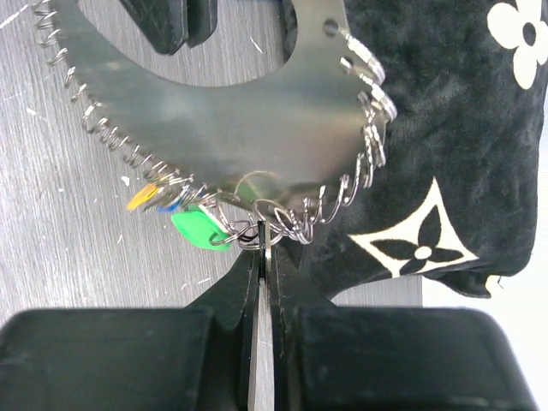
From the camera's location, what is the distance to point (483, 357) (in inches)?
1.23

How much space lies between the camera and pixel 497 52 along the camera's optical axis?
339mm

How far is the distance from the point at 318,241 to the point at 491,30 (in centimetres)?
28.0

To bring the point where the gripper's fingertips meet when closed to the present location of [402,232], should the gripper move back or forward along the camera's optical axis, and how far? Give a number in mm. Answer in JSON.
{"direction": "forward", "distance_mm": 212}

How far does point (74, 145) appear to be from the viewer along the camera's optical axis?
342 mm

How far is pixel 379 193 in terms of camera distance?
0.36m

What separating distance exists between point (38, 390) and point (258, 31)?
0.48 meters

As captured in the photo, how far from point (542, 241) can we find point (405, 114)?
35.2cm

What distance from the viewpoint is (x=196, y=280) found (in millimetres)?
421

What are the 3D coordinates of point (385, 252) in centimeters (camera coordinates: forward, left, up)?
(37.0, -12.8, -4.7)

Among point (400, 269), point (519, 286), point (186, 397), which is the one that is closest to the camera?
point (186, 397)

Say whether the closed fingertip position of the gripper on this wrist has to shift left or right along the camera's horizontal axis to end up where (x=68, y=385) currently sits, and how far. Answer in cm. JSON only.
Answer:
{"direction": "left", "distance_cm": 1.6}

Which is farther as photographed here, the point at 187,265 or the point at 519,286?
the point at 519,286

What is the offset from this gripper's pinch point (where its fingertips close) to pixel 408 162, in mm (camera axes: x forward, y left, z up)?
(202, -149, 67)

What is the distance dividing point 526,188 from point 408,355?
18.49 inches

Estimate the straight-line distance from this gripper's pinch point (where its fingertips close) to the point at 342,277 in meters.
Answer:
0.27

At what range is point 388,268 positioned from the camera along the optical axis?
388 millimetres

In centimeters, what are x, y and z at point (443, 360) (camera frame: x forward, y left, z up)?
(3.1, -1.6, -1.4)

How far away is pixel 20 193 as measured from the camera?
1.056 ft

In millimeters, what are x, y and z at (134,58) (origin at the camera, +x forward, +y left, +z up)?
(365, 147, 165)

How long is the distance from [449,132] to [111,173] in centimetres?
36.0

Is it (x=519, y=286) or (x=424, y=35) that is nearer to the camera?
(x=424, y=35)

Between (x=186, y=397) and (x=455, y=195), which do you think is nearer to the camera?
(x=186, y=397)

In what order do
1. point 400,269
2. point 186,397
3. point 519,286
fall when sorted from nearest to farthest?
point 186,397, point 400,269, point 519,286

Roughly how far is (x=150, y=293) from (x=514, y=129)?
0.45 metres

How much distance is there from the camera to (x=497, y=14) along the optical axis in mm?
333

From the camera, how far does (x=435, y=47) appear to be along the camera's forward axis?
0.34 metres
